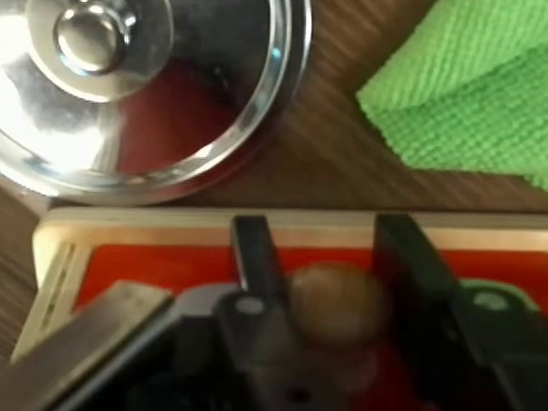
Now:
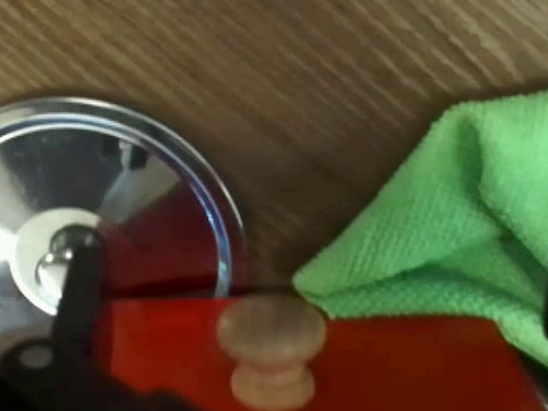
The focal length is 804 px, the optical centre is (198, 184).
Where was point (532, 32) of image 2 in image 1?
out of view
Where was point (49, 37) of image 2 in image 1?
out of view
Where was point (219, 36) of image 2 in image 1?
out of view
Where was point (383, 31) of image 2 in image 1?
out of view
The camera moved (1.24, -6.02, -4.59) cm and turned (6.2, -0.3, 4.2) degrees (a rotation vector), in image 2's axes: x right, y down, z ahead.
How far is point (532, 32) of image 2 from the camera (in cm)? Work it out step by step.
Same point in image 1: out of view, so can't triangulate
Depth: about 19.8 cm
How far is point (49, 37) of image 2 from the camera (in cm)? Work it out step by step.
Same point in image 1: out of view, so can't triangulate
Depth: about 21.0 cm
